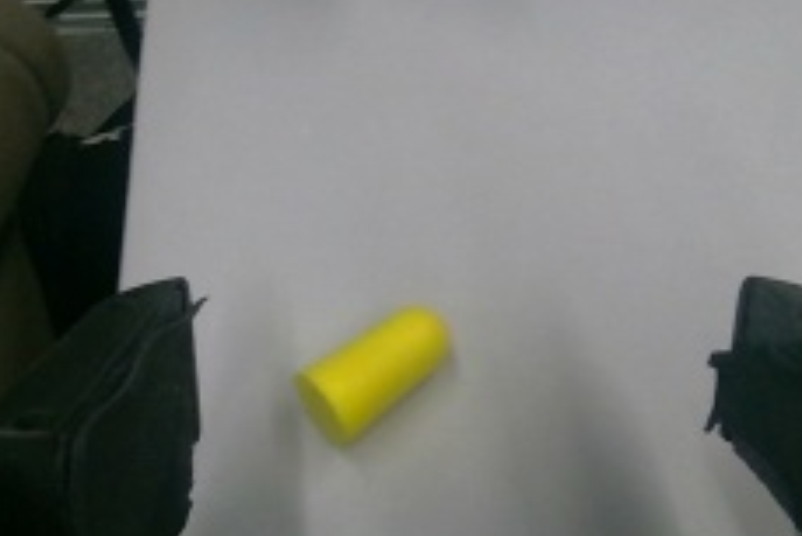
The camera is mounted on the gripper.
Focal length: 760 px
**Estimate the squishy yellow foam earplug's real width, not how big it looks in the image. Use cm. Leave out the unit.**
1.0

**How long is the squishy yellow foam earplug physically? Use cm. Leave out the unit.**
2.5

